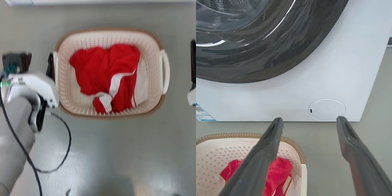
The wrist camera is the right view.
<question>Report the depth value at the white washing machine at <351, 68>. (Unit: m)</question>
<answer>The camera is 0.276 m from the white washing machine at <351, 68>.</answer>
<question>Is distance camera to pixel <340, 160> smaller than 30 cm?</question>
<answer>No</answer>
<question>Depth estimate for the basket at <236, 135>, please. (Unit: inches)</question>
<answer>That's 13.4 in.</answer>
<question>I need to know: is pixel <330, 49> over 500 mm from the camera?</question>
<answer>No</answer>
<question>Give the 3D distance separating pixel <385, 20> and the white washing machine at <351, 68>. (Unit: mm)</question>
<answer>Best guess: 102 mm.</answer>
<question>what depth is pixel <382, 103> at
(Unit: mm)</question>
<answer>Somewhere near 467 mm.</answer>
